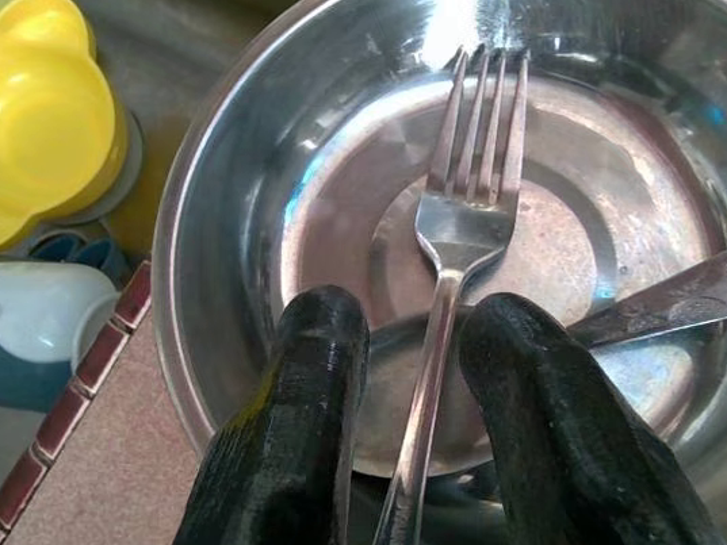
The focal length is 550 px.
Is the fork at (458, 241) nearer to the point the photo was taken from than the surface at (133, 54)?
Yes.
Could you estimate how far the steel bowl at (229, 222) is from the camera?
Around 140 mm.
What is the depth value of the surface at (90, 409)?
Around 152 mm.
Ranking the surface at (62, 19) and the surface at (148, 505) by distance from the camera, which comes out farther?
The surface at (62, 19).
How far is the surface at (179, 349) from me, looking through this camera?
Around 120 mm.
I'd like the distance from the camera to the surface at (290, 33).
Around 136 mm.
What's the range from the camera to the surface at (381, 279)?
Around 145 mm.
